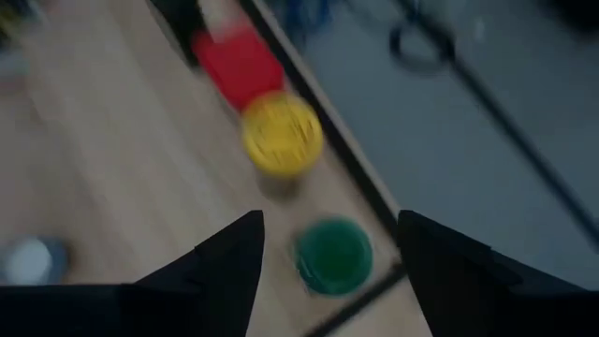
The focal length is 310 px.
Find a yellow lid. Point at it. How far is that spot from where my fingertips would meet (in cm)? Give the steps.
Where the fingertips would meet: at (332, 221), depth ≈ 10.9 cm
Yellow lid: at (284, 141), depth ≈ 17.3 cm
Ahead = object depth - fingertip depth = 17.3 - 10.9 = 6.4 cm
Right of the fingertips ≈ -2.1 cm
Down from the fingertips ≈ -3.4 cm
Straight-line distance = √(ahead² + right² + down²) = √(6.4² + (-2.1)² + (-3.4)²) = 7.5 cm
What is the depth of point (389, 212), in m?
0.29
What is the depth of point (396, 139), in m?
1.11
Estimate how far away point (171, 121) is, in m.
0.28
